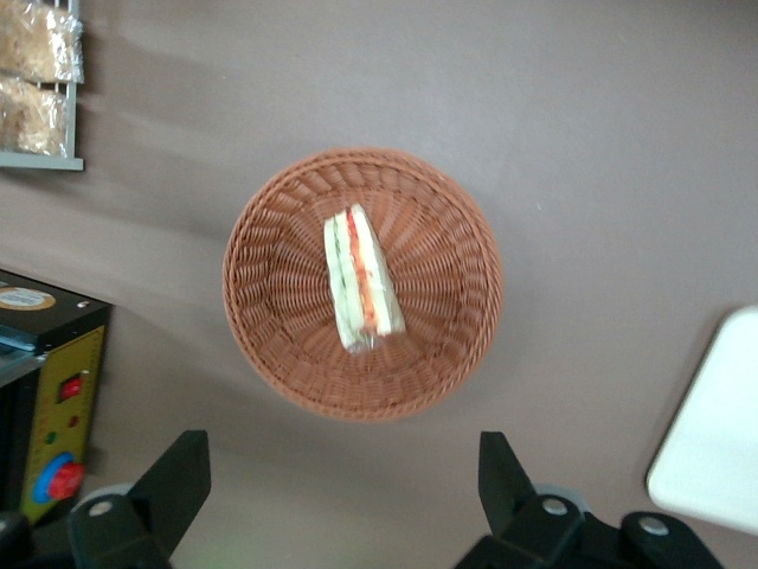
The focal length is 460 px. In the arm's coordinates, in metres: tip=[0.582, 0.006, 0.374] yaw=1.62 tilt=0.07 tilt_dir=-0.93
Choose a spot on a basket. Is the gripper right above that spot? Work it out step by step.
Basket: pixel (286, 357)
Where the gripper would land: (384, 287)
Offset right in the picture: about -0.118 m
Offset up in the picture: about -0.096 m
Picture right, in the arm's axes = (cos(yaw), sin(yaw)) = (cos(1.62), sin(1.62)) = (-0.049, 0.999)
Picture up, in the arm's axes = (-sin(yaw), cos(yaw)) = (-0.999, -0.049)
Move = offset right * picture right + offset up * picture up = -0.118 * (-0.049, 0.999) + (-0.096) * (-0.999, -0.049) = (0.102, -0.113) m
Goal = tip + move = (0.582, 0.006) + (0.102, -0.113) = (0.684, -0.107) m
Distance to move = sqrt(0.102^2 + (-0.113)^2) = 0.152 m
Lined up (within 0.02 m)? 0.152 >= 0.02, so no
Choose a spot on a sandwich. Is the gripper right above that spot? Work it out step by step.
Sandwich: pixel (361, 283)
Where the gripper would land: (384, 287)
Offset right in the picture: about -0.021 m
Offset up in the picture: about 0.003 m
Picture right, in the arm's axes = (cos(yaw), sin(yaw)) = (cos(1.62), sin(1.62)) = (-0.049, 0.999)
Picture up, in the arm's axes = (-sin(yaw), cos(yaw)) = (-0.999, -0.049)
Move = offset right * picture right + offset up * picture up = -0.021 * (-0.049, 0.999) + 0.003 * (-0.999, -0.049) = (-0.002, -0.021) m
Goal = tip + move = (0.582, 0.006) + (-0.002, -0.021) = (0.580, -0.015) m
Distance to move = sqrt((-0.002)^2 + (-0.021)^2) = 0.021 m
Lined up (within 0.02 m)? 0.021 >= 0.02, so no
